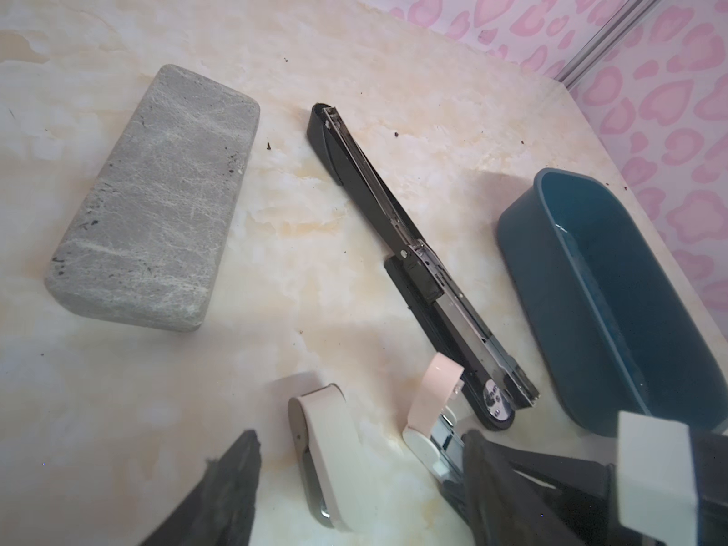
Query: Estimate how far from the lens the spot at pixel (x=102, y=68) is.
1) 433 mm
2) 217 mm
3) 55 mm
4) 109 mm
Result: 2
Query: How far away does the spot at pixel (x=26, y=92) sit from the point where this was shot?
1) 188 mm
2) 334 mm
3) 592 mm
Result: 1
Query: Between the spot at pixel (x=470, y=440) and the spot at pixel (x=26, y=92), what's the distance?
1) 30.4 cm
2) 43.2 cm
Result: 1
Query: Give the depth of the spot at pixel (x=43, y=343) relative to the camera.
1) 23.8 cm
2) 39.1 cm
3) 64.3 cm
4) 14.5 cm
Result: 4
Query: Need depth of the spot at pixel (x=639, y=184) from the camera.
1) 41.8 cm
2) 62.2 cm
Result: 2
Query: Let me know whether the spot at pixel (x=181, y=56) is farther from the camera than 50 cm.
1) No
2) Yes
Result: 1
